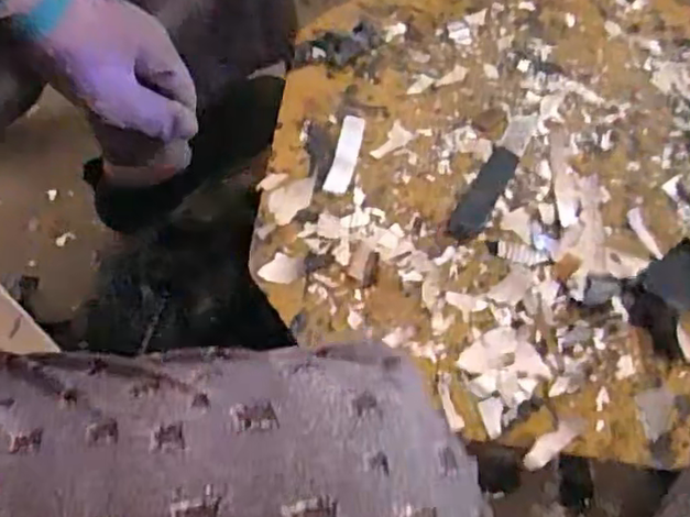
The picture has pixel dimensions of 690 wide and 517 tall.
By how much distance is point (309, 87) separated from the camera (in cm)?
51.4

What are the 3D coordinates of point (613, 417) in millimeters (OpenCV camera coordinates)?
(162, 96, 428)

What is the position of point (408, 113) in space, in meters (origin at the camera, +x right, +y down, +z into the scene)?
(0.045, -0.103, 0.506)

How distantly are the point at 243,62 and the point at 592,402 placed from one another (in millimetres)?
429

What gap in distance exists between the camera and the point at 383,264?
0.465 metres

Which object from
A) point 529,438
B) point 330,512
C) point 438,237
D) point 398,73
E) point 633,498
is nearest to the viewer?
point 330,512

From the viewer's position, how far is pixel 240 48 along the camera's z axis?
64.4 centimetres

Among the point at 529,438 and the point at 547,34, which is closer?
the point at 529,438

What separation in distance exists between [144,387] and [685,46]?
1.513 ft

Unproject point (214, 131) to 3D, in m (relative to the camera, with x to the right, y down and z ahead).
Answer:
(-0.140, -0.136, 0.770)

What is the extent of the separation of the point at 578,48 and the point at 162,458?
0.430 metres

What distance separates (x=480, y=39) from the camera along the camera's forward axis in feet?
1.742

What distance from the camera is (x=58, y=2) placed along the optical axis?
15.10 inches

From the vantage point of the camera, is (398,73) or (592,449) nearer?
(592,449)

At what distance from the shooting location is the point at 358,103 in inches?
20.15

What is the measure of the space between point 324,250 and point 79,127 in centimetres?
42.9

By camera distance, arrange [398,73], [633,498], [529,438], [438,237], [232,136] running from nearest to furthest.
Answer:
[529,438] < [438,237] < [398,73] < [633,498] < [232,136]

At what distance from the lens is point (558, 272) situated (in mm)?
459

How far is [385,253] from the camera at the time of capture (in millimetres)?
468

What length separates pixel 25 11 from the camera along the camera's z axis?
371mm

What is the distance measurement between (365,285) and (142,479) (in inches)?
9.88

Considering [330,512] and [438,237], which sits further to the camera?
[438,237]

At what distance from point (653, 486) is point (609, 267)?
30.5 centimetres
